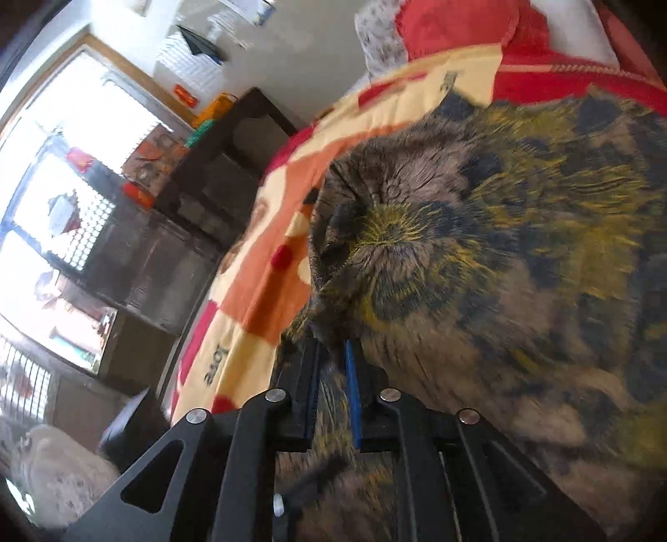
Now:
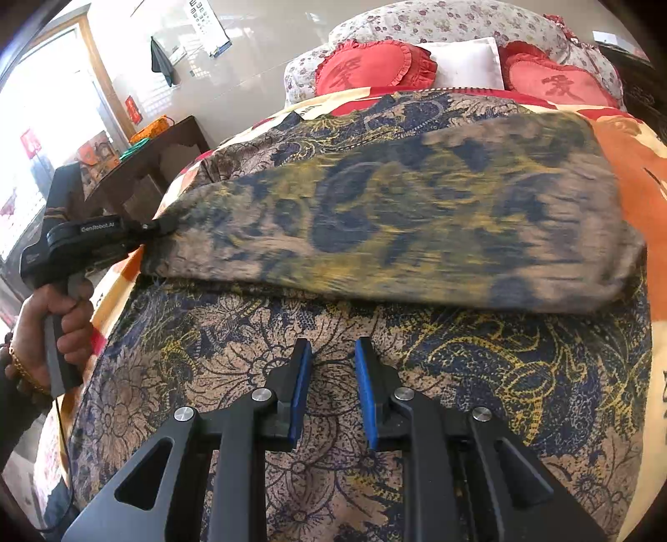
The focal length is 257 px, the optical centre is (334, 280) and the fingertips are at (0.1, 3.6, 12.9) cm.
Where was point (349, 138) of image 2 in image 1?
[589, 170]
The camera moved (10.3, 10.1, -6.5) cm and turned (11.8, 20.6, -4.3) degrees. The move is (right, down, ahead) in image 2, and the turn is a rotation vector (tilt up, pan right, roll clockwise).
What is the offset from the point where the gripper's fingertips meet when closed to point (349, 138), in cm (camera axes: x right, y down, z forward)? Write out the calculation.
Same point in image 1: (589, 170)
Lens distortion: large, but it has little effect on this depth
Without the rotation = (589, 170) rotated by (-11.8, -20.6, 4.3) degrees = (446, 257)
Shift in y = 257 - 138 = 119 px
Pixels from centre = 257 - 280 = -23 px
Depth = (focal length · move down - pixels from centre · move ahead) / shift = (257 · 10.1 - (-23) · (-6.5)) / 119 = (2595.7 - 149.5) / 119 = 2446.2 / 119 = 20.6 cm
Right of the camera ≈ 1.4 cm
Down from the camera ≈ -12.8 cm
Offset = (right, down, depth) - fingertips = (1.4, -12.8, 20.6) - (0.1, 3.6, 12.9) = (1.3, -16.4, 7.7) cm
Is that point where the fingertips would close? no
